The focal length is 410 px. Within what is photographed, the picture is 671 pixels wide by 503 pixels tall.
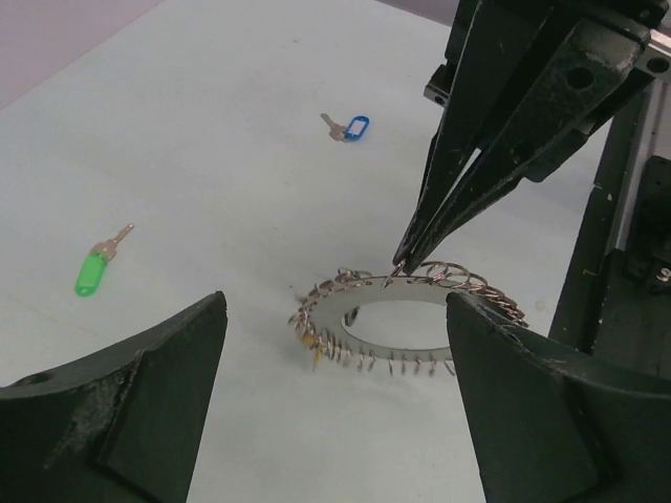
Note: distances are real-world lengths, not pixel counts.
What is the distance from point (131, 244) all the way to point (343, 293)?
0.299 meters

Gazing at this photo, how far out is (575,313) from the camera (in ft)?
1.398

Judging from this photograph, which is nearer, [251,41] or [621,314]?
[621,314]

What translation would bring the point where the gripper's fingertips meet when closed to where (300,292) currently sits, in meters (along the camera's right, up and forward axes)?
(-0.037, -0.021, 0.263)

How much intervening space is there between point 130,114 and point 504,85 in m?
0.518

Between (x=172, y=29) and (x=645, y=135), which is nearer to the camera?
(x=645, y=135)

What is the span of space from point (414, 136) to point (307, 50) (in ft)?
0.737

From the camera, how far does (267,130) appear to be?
1.716 ft

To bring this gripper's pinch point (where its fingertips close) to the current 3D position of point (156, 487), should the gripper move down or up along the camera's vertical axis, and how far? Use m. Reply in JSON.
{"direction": "down", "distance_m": 0.036}

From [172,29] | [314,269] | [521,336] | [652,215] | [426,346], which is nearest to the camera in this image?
[521,336]

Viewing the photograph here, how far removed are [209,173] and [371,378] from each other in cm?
30.0

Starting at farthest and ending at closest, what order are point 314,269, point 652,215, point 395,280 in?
point 652,215, point 314,269, point 395,280

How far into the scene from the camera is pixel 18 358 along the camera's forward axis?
1.204ft

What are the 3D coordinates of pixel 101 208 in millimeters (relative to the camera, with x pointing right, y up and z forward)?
(-265, 52, 452)

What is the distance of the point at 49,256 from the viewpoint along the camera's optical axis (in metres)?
0.420

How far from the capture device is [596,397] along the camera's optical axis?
0.064 metres

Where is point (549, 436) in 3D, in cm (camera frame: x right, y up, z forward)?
(4.0, -3.5, 7.7)

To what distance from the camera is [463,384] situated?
130 millimetres

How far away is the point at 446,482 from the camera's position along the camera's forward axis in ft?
1.097

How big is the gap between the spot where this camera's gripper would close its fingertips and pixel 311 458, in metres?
0.243

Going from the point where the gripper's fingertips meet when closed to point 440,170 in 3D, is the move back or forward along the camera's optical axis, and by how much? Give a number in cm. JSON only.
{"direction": "forward", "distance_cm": 2.6}

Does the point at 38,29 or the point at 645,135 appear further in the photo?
the point at 645,135

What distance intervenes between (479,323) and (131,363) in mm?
89

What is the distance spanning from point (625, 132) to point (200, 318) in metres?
0.658

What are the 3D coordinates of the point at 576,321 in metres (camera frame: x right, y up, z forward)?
(0.246, -0.069, 0.422)

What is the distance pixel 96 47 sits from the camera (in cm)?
58.8

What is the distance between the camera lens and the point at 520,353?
3.60 inches
